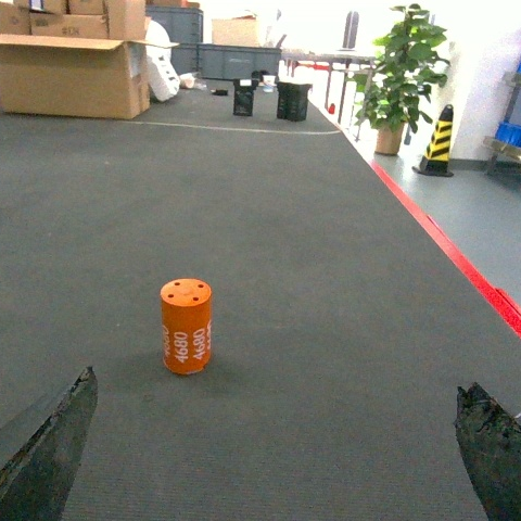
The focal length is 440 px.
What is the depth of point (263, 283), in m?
0.53
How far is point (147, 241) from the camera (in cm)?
61.5
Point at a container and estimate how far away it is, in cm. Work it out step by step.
Location: (187, 297)
Edge pixels: (185, 279), (185, 375)
Size in the image = 375 − 279 = 96 px
Physical size ≈ 8.5 cm
Depth = focal length × physical size / size in the image = 440 × 8.5 / 96 = 39.0 cm
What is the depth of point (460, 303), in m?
0.51
